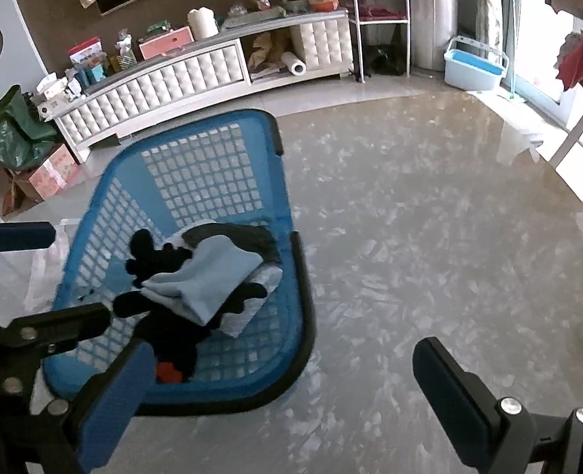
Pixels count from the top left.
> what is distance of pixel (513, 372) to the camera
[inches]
Approximately 7.9 inches.
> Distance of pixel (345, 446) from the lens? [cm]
It's about 19.5 centimeters away.
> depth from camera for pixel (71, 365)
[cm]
Looks like 15.3 centimeters.
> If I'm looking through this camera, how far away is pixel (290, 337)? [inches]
Somewhere near 5.1 inches.
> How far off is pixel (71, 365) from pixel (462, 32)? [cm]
It's about 210.2 centimeters.
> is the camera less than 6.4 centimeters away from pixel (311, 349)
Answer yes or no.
No.
